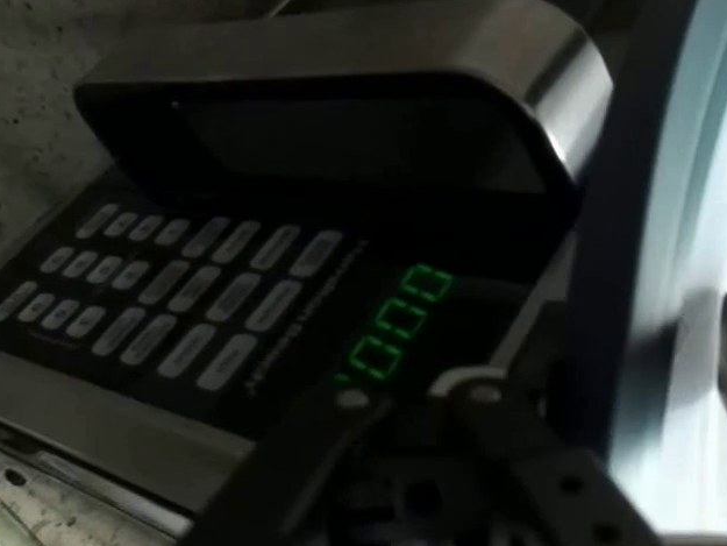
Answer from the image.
If I'm looking through this camera, how far away is the spot at (206, 468)?
196 millimetres
what's the gap in depth from the spot at (229, 488) to the spot at (106, 196)
210 millimetres
Depth to the spot at (42, 416), please.
238 millimetres
How far is the spot at (106, 196) located from the spot at (479, 519)?
236 millimetres
